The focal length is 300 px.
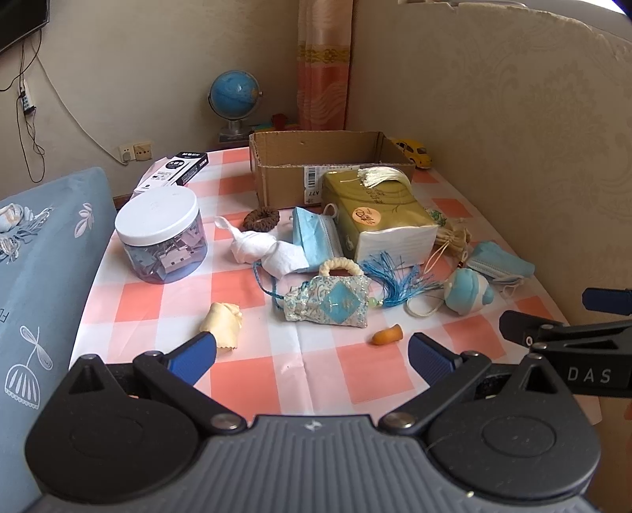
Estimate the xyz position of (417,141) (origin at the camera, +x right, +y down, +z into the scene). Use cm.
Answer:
(21.7, -25.6, 54.4)

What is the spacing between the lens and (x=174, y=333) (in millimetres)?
255

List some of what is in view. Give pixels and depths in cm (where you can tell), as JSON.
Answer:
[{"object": "checked tablecloth", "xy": [245, 379], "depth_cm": 22.5}, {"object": "open cardboard box", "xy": [328, 166]}, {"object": "tissue pack", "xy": [379, 221], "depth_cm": 28.9}, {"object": "brocade sachet", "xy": [330, 302], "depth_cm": 25.7}]

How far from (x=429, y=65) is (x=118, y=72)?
4.094 feet

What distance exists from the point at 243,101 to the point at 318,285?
3.384 feet

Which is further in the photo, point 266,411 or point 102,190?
point 102,190

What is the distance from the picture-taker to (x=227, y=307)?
248mm

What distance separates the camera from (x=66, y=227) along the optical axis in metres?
0.57

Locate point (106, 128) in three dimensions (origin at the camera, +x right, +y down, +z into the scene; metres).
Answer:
(-0.976, -0.648, 1.029)

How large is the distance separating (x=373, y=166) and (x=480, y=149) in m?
0.21

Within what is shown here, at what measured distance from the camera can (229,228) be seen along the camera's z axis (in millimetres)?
300

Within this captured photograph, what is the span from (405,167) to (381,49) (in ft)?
1.67

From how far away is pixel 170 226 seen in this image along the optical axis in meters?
0.26

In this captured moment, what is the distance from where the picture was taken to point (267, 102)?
1.20 meters

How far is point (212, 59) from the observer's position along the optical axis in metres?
0.99

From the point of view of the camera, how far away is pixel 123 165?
1188 mm

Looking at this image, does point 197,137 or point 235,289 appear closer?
point 235,289

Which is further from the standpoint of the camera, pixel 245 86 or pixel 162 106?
pixel 162 106
